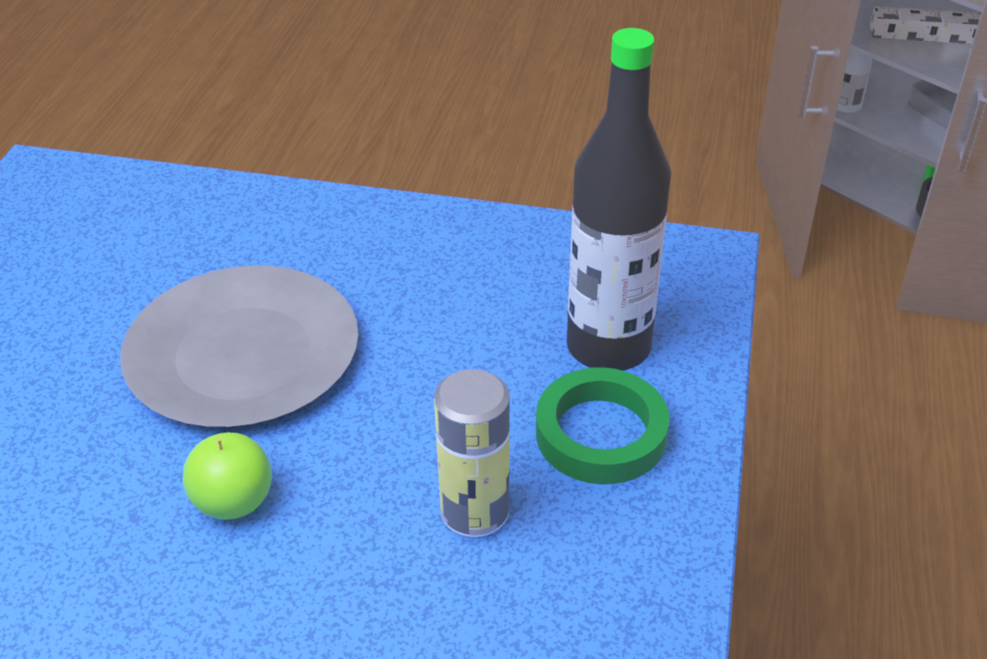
How far off is the can located at [473, 451] from whoever took this picture in cm? A rough figure will do. Use a full sentence. -> Seen from the camera, the can located at [473, 451] lies at a depth of 84 cm.
camera to the point at [792, 597] longer than camera to the point at [178, 345]? -> Yep.
Estimate the camera's range to the point at [747, 446]. (Unit: cm) A rough figure will do. Use a full sentence. -> The depth at the point at [747, 446] is 181 cm.
Depth reading at the plate located at [239, 346] in cm? A rough figure will do. Use a full sentence. -> Relative to the camera, the plate located at [239, 346] sits at a depth of 107 cm.
how far between the can located at [473, 451] and the bottle located at [618, 219]
(Unit: cm) A rough figure will do. Use a full sentence. -> Taking depth into account, the can located at [473, 451] and the bottle located at [618, 219] are 22 cm apart.
